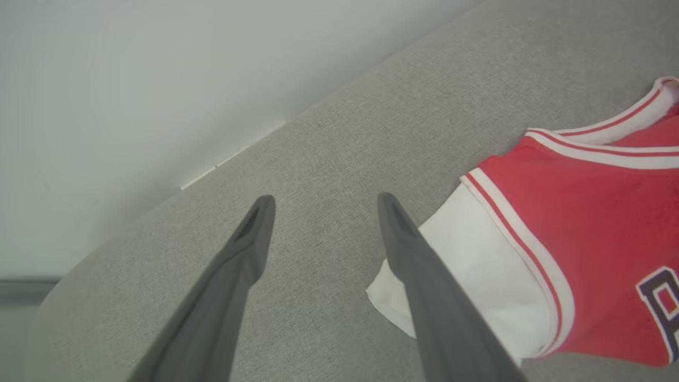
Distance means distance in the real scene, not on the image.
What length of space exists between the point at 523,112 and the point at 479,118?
4.2 cm

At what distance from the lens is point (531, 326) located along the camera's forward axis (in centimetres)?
16.5

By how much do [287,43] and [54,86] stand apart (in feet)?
0.988

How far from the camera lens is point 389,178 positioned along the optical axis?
0.253 m

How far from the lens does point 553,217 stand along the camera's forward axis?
190 millimetres

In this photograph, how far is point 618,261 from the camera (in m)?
0.164

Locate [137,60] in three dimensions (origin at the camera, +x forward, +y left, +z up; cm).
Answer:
(31.8, 25.5, 15.6)

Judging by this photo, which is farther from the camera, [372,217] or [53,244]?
[53,244]

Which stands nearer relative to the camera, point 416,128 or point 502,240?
point 502,240

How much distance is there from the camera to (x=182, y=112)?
15.94 inches

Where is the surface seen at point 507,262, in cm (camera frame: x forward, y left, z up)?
(19.6, -13.0, -6.1)

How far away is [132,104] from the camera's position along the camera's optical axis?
35.8cm

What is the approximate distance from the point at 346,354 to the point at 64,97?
440mm

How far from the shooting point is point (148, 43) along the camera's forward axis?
310 mm

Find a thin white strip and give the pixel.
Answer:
(249, 144)

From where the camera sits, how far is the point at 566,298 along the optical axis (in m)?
0.164

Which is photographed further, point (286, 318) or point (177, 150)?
point (177, 150)

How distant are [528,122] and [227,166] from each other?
1.074ft
